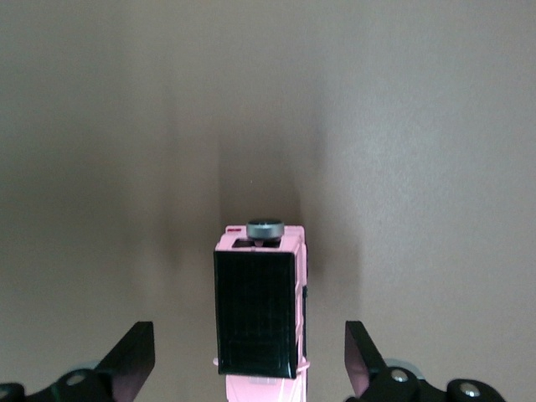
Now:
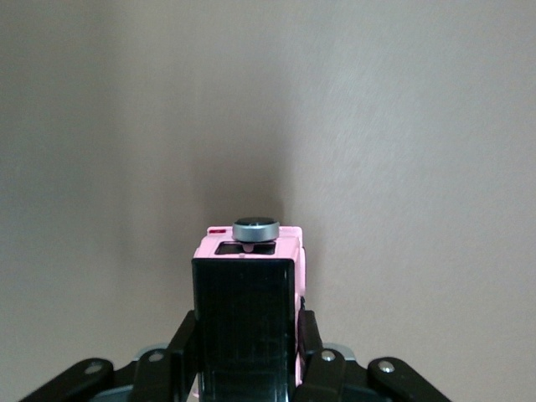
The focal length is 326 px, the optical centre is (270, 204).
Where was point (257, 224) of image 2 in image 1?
moved
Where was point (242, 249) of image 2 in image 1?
moved
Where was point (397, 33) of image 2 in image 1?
[388, 315]
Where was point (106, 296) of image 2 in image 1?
out of view
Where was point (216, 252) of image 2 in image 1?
moved
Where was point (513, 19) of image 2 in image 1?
[496, 308]
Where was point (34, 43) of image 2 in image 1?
[84, 310]
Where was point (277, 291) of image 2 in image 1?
moved
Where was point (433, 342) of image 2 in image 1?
out of view
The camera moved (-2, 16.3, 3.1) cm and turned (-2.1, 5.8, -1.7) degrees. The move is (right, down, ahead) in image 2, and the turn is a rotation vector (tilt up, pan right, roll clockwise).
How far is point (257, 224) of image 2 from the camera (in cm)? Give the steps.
Same point in image 1: it moved, so can't triangulate
Depth ≈ 13.8 cm
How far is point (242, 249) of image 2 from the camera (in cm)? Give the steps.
Same point in image 1: it moved, so can't triangulate
Depth ≈ 13.2 cm
